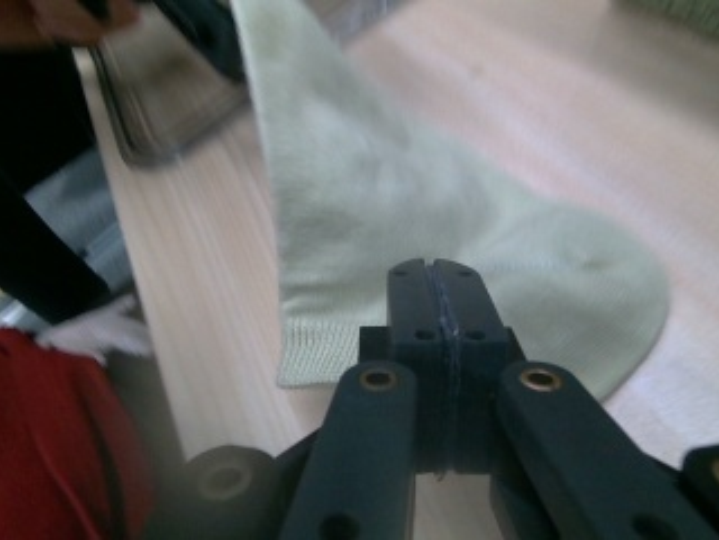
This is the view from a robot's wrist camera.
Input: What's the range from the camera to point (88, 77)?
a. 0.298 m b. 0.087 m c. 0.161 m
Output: a. 0.298 m
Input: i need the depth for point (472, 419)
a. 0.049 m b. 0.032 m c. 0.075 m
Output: c. 0.075 m
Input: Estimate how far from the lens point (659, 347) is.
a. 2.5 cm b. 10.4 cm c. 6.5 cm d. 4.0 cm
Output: b. 10.4 cm
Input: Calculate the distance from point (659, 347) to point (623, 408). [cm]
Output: 1.6 cm
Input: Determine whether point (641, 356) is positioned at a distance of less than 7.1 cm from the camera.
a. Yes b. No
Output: b. No
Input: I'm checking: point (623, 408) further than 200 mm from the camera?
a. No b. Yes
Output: a. No
